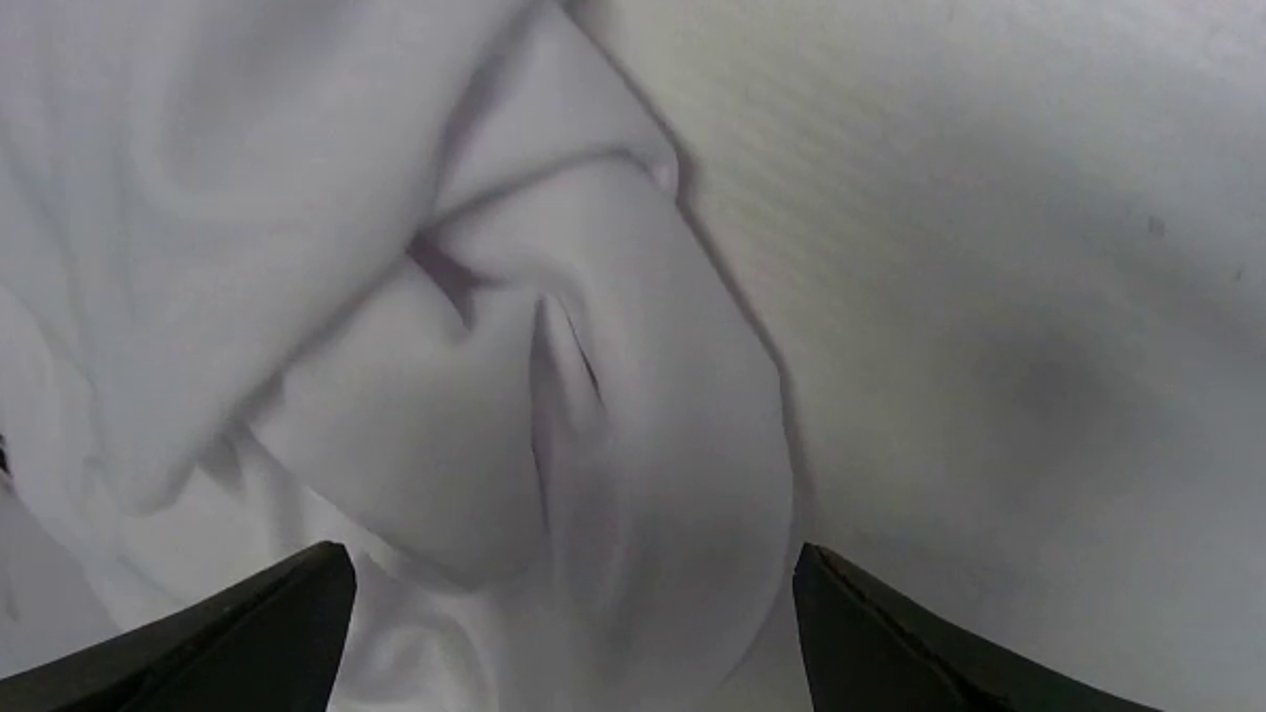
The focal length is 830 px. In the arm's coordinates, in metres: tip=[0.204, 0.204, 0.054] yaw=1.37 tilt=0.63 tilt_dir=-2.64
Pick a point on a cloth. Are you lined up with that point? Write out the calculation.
Cloth: pixel (313, 248)
Spot straight below the gripper: (662, 477)
Error right in the image ≈ -0.039 m
Error up in the image ≈ 0.054 m
Image right, in the arm's axes = (cos(yaw), sin(yaw)) = (cos(1.37), sin(1.37)) = (0.199, 0.980)
Image up, in the arm's axes = (-sin(yaw), cos(yaw)) = (-0.980, 0.199)
Move = error right × image right + error up × image up = -0.039 × (0.199, 0.980) + 0.054 × (-0.980, 0.199) = (-0.061, -0.027) m
New position = tip + move = (0.204, 0.204) + (-0.061, -0.027) = (0.143, 0.177) m
Length of the move = √((-0.061)² + (-0.027)²) = 0.067 m
Lined up (within 0.02 m)? 0.067 ≥ 0.02, so no
